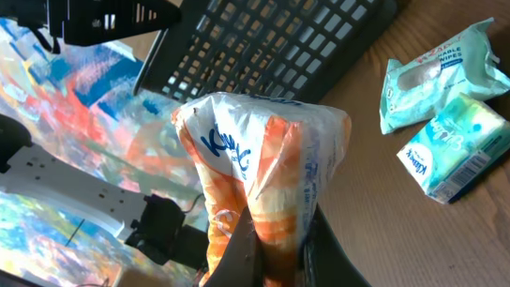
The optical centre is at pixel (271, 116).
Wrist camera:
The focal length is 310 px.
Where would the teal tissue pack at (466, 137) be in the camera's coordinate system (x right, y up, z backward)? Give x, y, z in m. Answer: (0.140, -0.015, -0.216)
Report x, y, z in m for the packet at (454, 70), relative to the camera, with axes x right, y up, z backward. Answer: (0.152, 0.038, -0.251)
